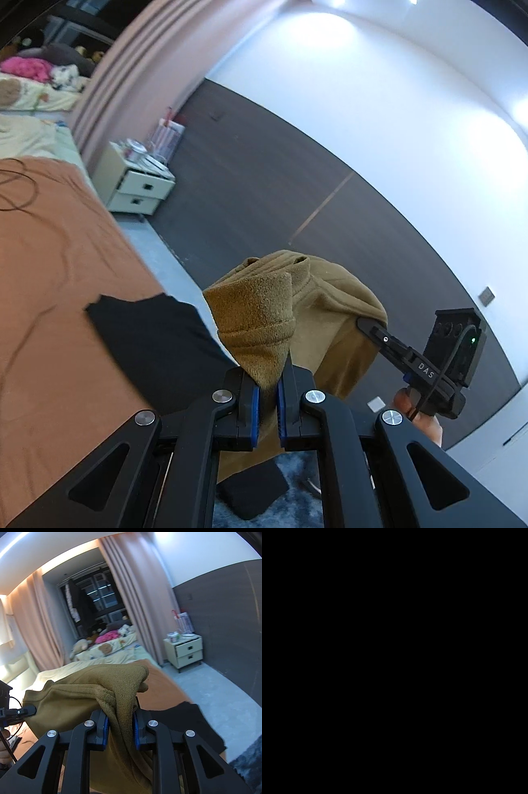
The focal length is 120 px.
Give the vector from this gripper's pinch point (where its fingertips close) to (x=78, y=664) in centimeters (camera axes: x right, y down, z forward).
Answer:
(-69.9, -2.4, 152.5)

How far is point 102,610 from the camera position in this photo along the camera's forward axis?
2.71 m

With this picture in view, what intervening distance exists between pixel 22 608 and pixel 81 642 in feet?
4.41

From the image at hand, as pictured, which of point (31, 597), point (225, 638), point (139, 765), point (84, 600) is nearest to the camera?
point (139, 765)

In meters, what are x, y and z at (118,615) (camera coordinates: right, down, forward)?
(-0.266, -1.069, 2.787)

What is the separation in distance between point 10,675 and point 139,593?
226.0 cm

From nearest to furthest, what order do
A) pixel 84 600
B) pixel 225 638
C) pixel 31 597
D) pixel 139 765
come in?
pixel 139 765, pixel 225 638, pixel 31 597, pixel 84 600

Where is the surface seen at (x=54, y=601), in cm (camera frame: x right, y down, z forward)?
(-137.8, -115.9, 188.1)

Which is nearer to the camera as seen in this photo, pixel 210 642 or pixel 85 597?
pixel 210 642

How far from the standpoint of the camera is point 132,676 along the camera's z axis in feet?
0.40

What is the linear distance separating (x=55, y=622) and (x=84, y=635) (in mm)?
1082

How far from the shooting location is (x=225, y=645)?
1172mm

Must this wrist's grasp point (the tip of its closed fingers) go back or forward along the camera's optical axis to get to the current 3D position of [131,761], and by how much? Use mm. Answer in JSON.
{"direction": "back", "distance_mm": 32}

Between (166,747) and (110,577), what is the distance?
3.15m

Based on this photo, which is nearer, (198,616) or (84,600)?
(198,616)

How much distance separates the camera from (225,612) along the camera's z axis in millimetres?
992

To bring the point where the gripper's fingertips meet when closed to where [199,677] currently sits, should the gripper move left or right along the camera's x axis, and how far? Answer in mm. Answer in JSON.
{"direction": "right", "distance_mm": 869}

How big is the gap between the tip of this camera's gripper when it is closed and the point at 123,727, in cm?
3.3

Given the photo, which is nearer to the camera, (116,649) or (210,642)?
(210,642)

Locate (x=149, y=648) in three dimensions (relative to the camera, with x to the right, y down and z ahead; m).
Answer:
(0.295, -0.225, 2.014)

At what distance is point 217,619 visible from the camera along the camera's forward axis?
1172mm

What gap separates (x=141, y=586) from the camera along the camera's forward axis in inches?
66.40

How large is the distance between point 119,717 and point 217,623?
156.4 cm

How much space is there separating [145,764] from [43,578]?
2.71 metres

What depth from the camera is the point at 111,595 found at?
2646 millimetres

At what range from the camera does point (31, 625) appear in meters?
1.65

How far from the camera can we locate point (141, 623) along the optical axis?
1869 millimetres
